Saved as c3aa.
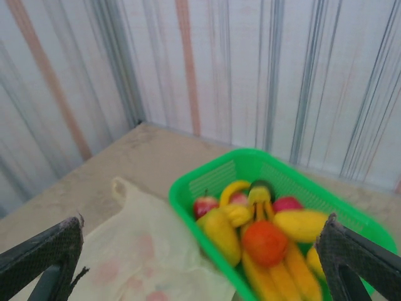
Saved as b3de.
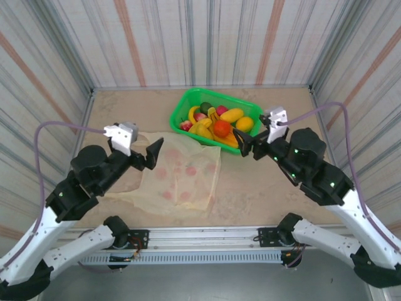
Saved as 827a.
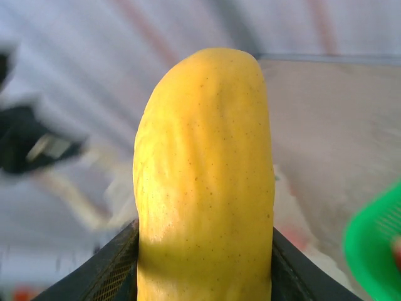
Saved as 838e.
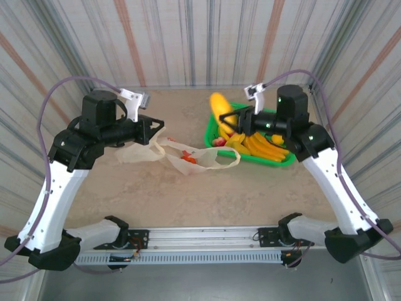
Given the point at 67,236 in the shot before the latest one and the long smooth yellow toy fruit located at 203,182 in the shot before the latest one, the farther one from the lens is the point at 67,236 in the shot before the latest one.
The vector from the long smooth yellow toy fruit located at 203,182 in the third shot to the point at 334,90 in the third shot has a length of 0.623 m.
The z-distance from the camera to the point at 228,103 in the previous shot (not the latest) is 0.081 m.
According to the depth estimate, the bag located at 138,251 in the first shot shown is 0.534 m from the camera.
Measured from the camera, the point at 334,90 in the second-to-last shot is 0.588 m away.
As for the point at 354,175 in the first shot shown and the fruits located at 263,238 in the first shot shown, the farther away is the point at 354,175 in the first shot shown.
